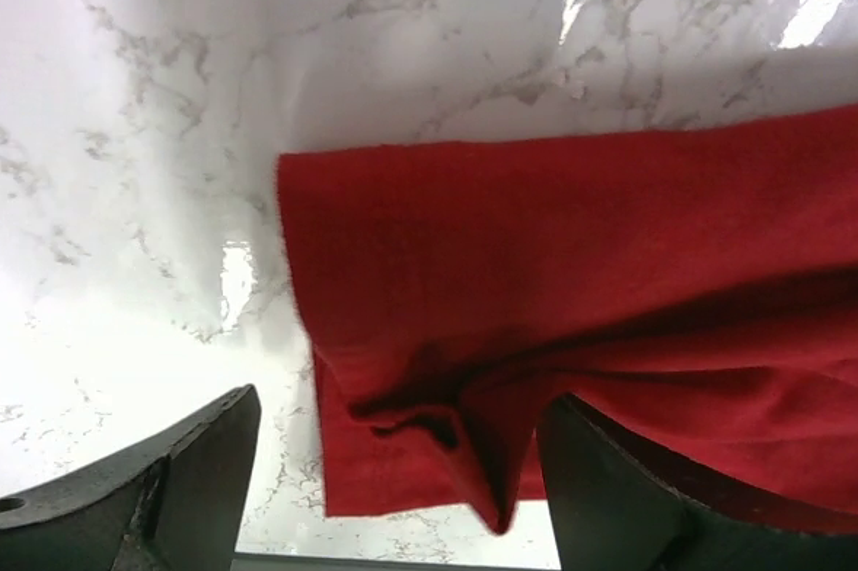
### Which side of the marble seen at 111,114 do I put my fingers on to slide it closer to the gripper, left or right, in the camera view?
Left.

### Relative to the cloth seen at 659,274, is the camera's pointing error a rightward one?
No.

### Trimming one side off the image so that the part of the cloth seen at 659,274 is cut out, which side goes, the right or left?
Right.

